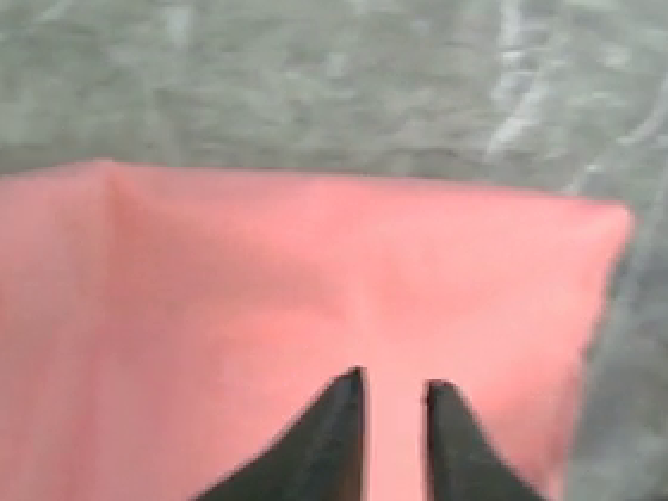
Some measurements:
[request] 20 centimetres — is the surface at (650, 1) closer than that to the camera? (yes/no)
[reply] no
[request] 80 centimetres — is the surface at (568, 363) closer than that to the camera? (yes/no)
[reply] yes
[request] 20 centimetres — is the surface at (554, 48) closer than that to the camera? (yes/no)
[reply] no
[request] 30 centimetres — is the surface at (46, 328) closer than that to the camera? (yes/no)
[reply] yes
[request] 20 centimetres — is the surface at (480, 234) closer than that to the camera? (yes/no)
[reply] no
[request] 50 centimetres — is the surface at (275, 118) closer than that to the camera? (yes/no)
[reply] yes
